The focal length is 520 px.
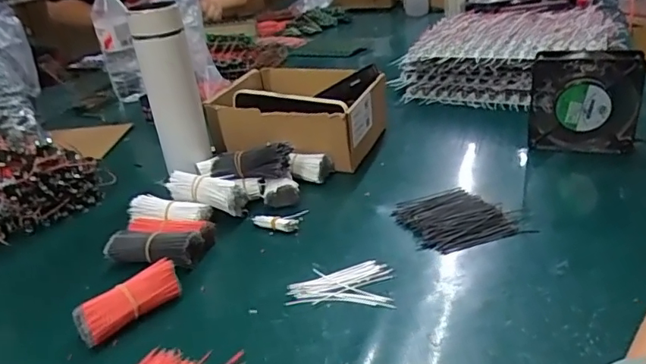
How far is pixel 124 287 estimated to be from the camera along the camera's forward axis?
452 mm

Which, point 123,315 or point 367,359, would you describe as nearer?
point 367,359

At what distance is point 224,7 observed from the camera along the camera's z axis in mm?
1552

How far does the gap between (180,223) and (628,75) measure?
52.8cm

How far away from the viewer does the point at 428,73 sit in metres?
0.88

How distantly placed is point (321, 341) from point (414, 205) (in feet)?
0.70

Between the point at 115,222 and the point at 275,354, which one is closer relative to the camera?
the point at 275,354

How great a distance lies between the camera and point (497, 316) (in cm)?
41.8

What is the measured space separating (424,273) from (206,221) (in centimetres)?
23.4

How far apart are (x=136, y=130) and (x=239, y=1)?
99.0cm

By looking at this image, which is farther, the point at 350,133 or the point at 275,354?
the point at 350,133

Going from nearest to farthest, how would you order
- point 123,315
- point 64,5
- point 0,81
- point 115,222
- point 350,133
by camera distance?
point 123,315 < point 115,222 < point 350,133 < point 0,81 < point 64,5

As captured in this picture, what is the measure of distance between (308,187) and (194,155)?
0.22 meters

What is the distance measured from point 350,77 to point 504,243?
35.6 cm

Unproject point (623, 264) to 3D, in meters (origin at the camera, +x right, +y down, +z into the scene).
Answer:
(0.261, 0.071, 0.451)

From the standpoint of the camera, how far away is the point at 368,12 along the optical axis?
5.610 ft

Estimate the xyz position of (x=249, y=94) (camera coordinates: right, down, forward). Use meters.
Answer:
(-0.097, -0.116, 0.686)

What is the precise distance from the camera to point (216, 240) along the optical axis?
1.845ft

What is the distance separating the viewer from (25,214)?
60.4cm

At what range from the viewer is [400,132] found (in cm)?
77.1

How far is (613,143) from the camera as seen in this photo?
63.8 cm

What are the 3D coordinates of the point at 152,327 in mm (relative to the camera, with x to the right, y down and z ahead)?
(-147, 125, 446)

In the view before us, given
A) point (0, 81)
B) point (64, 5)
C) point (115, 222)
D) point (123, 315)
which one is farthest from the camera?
point (64, 5)
